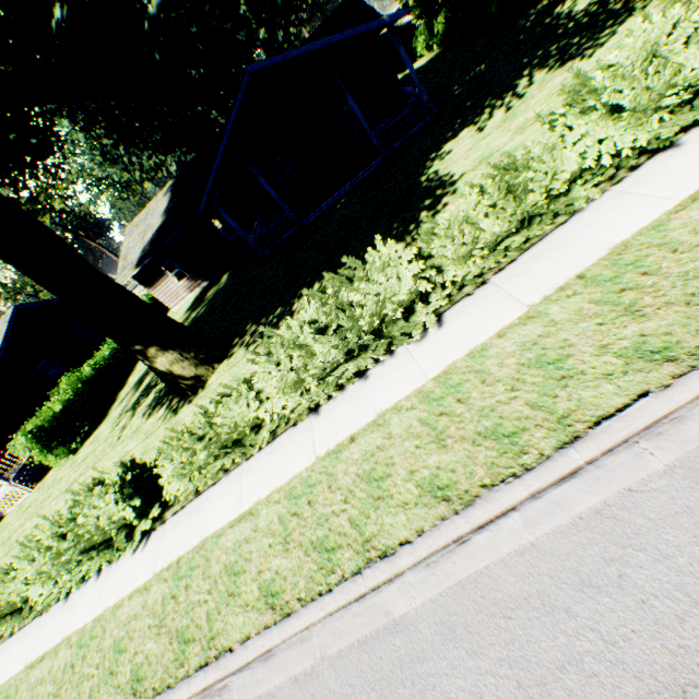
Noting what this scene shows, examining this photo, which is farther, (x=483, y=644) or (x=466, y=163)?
(x=466, y=163)

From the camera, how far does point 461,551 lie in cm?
364

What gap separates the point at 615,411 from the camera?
3.46 m

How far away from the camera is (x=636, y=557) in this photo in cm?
281

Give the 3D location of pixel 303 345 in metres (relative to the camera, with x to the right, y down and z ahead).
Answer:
(-0.86, -0.07, 6.49)

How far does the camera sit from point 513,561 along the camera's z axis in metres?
3.30

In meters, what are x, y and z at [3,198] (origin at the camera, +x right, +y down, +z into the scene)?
(-9.06, -3.96, 9.16)

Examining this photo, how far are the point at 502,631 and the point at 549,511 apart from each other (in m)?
1.12

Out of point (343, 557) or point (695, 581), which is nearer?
point (695, 581)

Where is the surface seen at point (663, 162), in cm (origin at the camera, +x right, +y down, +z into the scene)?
(463, -276, 516)

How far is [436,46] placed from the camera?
83.7ft

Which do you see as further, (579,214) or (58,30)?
(58,30)

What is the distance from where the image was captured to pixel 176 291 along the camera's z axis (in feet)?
80.1

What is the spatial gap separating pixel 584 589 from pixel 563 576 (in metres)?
0.17

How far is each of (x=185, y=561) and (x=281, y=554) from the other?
2.45 meters

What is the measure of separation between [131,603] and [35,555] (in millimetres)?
3492

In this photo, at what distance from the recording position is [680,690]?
2.29 m

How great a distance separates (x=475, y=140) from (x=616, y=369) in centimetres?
941

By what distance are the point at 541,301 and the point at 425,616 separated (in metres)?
4.10

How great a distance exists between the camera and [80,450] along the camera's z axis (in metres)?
16.5

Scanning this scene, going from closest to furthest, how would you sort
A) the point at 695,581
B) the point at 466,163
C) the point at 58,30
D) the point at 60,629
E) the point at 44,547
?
the point at 695,581
the point at 58,30
the point at 60,629
the point at 44,547
the point at 466,163

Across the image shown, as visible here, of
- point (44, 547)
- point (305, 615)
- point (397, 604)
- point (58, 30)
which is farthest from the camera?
point (44, 547)

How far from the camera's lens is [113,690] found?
529 centimetres
